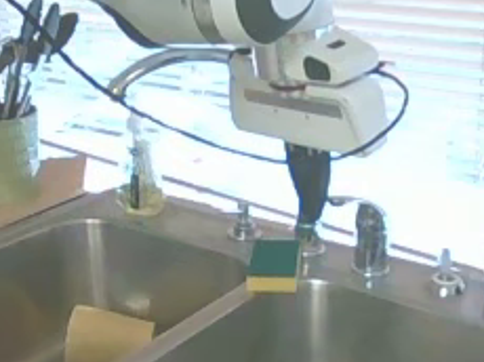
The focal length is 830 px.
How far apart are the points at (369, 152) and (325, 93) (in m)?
0.071
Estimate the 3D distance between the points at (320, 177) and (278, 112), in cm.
8.3
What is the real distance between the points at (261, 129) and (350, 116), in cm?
14.3
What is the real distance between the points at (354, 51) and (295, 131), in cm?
11.1
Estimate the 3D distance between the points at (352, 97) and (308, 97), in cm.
6.3
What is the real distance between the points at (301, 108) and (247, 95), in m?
0.083
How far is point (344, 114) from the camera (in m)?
0.806
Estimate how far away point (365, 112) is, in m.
0.794
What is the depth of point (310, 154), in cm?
87.8
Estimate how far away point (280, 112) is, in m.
0.872
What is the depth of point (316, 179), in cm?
89.2
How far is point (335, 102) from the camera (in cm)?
80.6
